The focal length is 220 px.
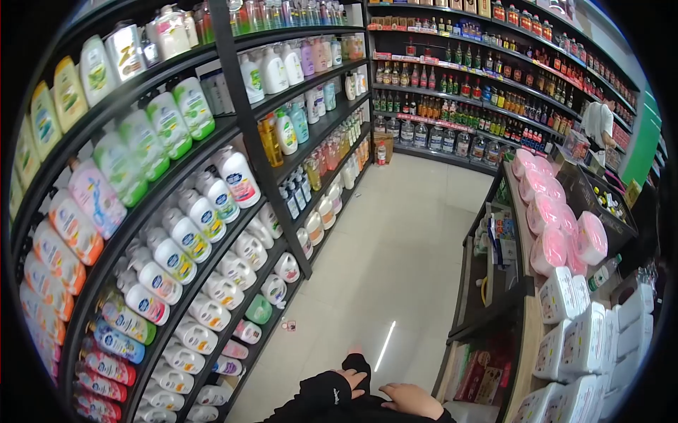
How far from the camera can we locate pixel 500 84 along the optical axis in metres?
1.337

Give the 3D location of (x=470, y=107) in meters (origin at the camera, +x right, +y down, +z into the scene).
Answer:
(1.262, -1.058, 1.657)

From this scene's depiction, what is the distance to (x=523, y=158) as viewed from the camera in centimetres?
74.6

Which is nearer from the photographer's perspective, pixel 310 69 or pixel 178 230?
pixel 178 230

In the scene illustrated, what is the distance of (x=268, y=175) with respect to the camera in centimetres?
85.5

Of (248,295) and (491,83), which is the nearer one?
(248,295)

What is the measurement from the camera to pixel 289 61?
790 millimetres

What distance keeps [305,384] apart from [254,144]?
0.770 m

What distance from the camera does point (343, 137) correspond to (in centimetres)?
148.3

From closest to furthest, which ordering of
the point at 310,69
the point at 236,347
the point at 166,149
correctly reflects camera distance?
the point at 166,149
the point at 236,347
the point at 310,69

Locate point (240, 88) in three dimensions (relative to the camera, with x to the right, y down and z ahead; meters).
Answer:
(-0.347, -0.433, 0.592)

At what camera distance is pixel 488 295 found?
76.1 cm

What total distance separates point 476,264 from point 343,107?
1.457m

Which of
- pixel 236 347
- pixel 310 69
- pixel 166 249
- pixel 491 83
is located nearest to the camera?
pixel 166 249

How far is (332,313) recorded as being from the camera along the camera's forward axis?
51.22 inches

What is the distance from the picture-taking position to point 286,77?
2.692ft

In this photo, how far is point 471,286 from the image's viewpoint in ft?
3.701

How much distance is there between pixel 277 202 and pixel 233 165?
32.1 centimetres

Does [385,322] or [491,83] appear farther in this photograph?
[491,83]

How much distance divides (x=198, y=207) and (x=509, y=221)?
1.445 metres

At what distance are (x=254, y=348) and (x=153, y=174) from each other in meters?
1.072

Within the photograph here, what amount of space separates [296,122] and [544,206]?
118.3 centimetres

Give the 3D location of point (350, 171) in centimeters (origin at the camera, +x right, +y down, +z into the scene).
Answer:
(7.5, -36.7, 180.7)
